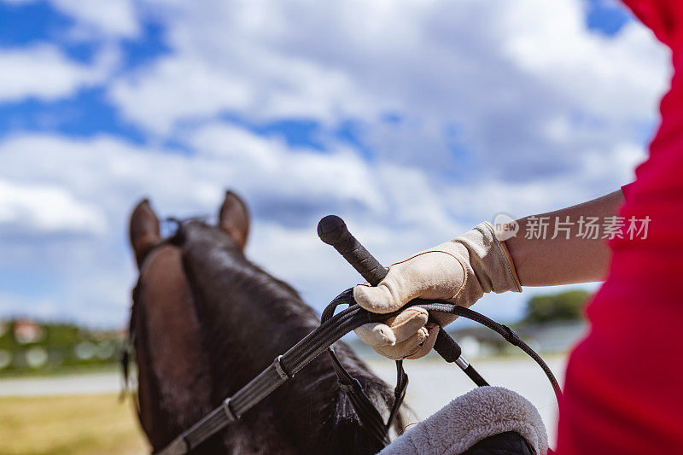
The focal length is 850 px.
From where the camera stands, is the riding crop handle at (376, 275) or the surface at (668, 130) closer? the surface at (668, 130)
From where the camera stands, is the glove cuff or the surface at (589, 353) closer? the surface at (589, 353)
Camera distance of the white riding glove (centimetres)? 82.2 centimeters
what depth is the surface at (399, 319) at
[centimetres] 80.2 centimeters
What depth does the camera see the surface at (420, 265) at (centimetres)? 82.0 centimeters
